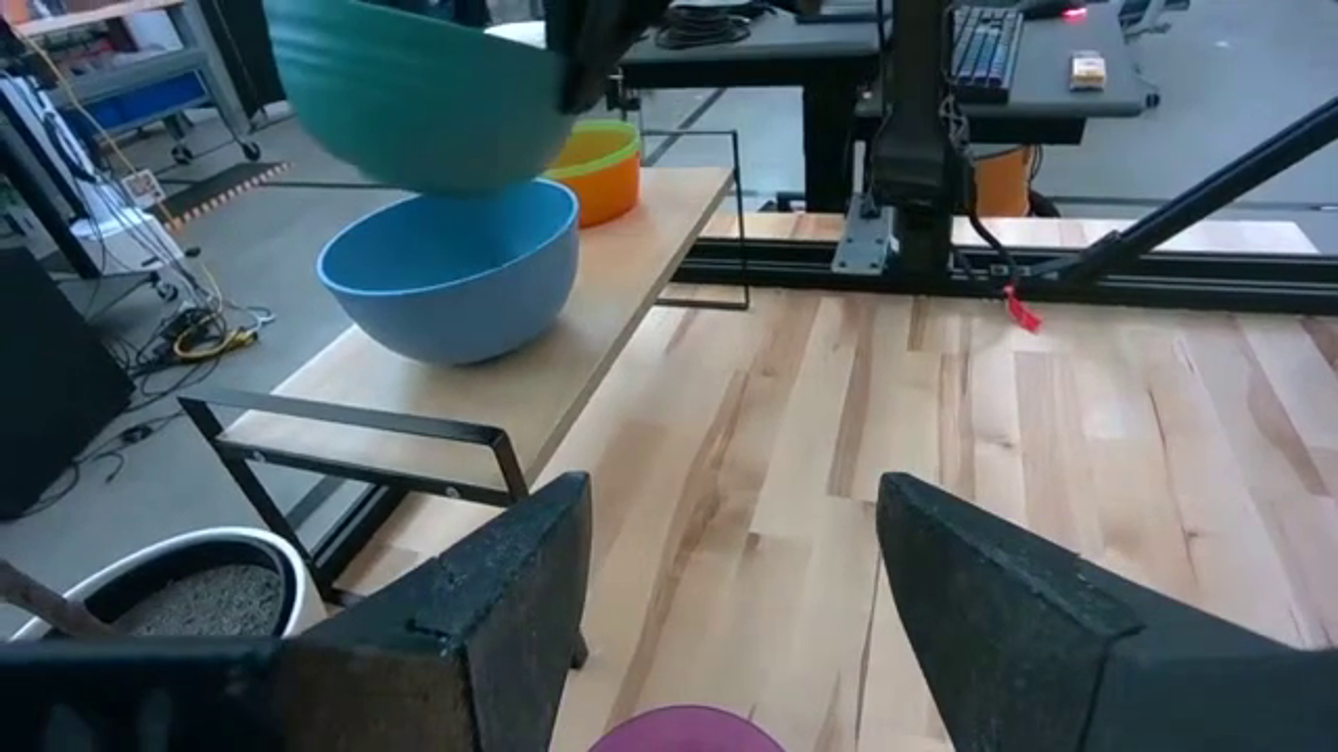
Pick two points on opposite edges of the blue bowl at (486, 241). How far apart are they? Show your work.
True span ≈ 12.6 cm
Edge pixels: (336, 295), (576, 261)
Span in pixels = √((576 − 336)² + (295 − 261)²) = 242 px
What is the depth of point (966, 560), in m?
0.079
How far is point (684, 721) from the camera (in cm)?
32.1
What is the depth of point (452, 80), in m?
0.274
